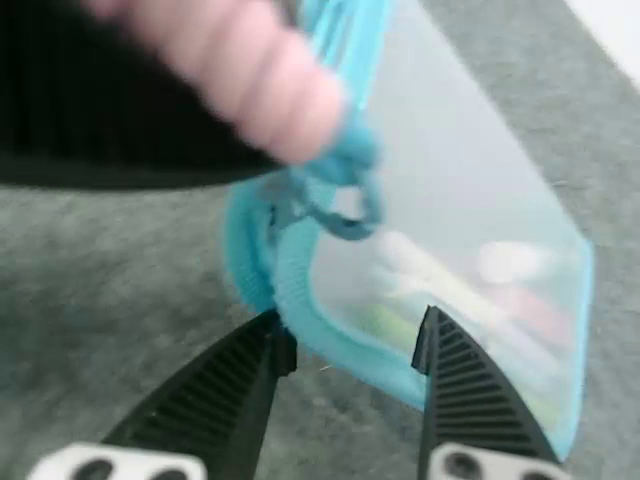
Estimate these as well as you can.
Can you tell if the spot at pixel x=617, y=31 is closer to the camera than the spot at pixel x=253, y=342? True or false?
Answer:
False.
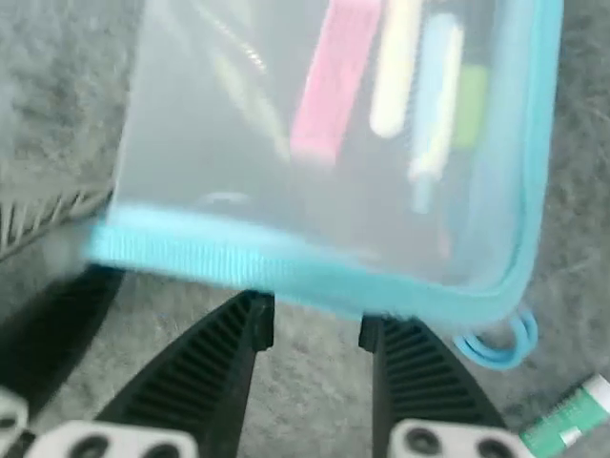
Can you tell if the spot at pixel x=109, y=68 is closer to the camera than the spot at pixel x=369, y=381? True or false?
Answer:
True.
